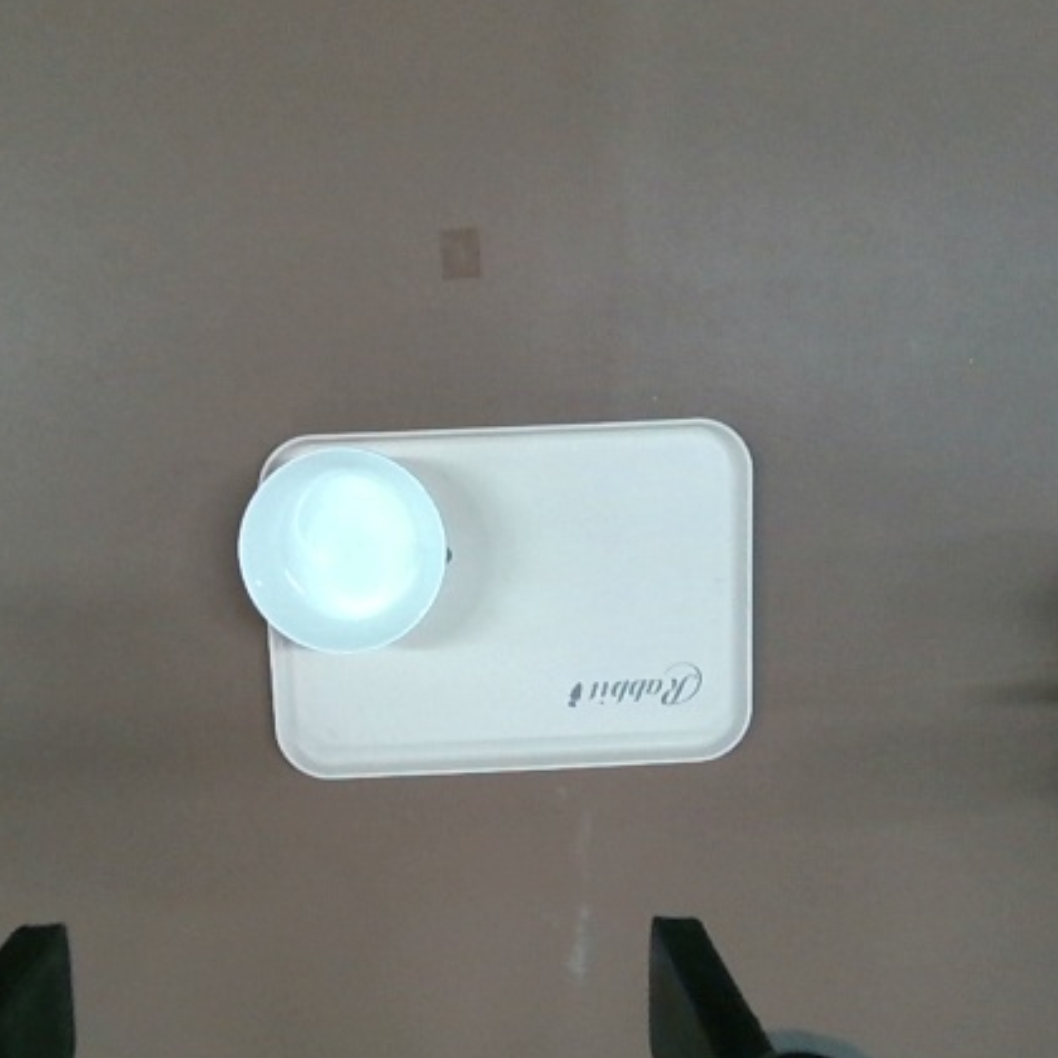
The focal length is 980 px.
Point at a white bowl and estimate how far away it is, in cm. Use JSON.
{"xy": [344, 539], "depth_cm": 59.8}
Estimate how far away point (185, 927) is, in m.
0.65
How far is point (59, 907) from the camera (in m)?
0.65
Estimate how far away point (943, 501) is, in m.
0.62
